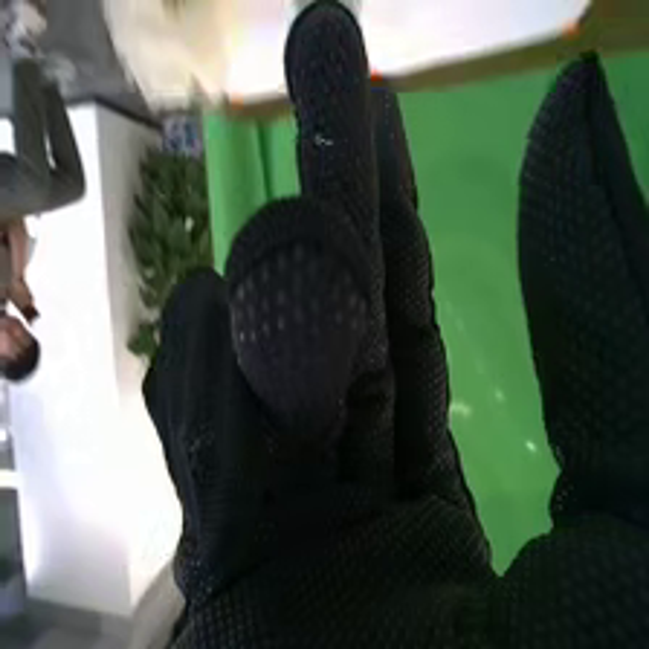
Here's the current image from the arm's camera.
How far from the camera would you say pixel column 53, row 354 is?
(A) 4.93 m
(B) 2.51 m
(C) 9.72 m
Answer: (B)
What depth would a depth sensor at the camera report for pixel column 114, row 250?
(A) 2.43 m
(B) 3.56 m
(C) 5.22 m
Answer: (A)
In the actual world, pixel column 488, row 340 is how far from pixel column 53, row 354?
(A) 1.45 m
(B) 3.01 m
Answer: (B)
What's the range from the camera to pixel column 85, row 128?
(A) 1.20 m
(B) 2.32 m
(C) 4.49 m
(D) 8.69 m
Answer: (B)
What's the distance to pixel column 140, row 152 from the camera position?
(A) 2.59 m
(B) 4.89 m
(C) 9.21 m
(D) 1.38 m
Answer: (A)
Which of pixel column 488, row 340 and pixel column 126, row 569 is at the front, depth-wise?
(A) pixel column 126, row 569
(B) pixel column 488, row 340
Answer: (B)
